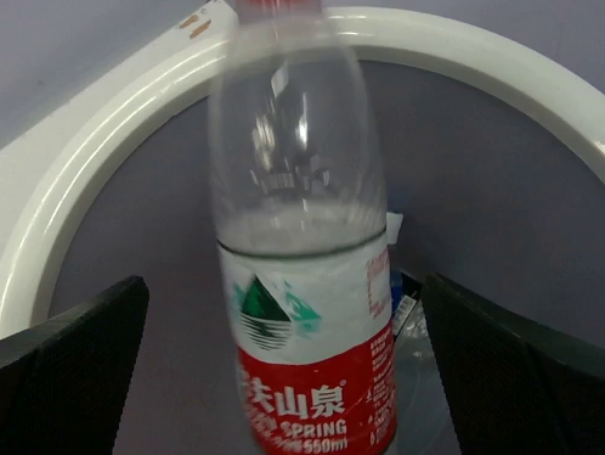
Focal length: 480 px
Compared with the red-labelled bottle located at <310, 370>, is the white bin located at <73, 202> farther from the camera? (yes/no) Yes.
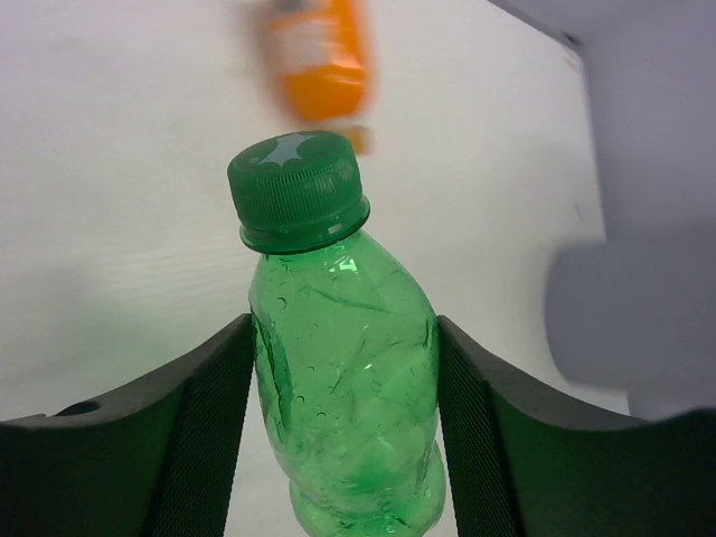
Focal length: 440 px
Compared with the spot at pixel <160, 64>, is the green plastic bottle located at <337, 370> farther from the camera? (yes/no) No.
